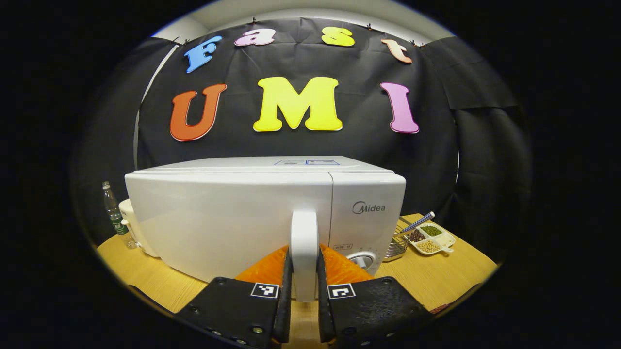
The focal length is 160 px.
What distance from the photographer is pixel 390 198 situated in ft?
0.398

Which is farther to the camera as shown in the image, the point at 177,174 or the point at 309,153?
the point at 309,153

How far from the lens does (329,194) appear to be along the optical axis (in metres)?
0.118

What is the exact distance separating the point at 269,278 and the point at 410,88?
0.892 m

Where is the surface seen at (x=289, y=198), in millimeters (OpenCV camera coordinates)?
(-15, 19, 118)

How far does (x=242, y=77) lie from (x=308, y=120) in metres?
0.379

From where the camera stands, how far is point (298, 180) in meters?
0.118

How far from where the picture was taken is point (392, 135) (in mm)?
556

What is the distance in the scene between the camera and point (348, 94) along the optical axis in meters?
0.547

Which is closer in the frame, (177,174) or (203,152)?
(177,174)

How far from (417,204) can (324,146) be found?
1.751ft

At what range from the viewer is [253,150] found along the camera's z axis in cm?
54.2

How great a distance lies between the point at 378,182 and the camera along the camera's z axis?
119 mm

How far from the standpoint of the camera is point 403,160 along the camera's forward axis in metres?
0.570

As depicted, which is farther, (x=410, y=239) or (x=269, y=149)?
(x=269, y=149)

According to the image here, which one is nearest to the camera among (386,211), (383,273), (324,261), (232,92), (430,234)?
(324,261)

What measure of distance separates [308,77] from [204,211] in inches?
26.18

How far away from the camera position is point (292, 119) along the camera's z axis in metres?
0.546

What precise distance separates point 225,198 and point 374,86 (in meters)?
0.742

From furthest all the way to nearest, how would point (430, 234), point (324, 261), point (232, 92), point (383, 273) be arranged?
point (232, 92)
point (430, 234)
point (383, 273)
point (324, 261)

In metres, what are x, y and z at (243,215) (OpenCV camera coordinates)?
(-0.055, 0.037, 0.120)

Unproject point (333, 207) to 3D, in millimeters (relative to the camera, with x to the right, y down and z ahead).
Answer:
(19, 28, 121)

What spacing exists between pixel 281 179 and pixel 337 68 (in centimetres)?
70.9
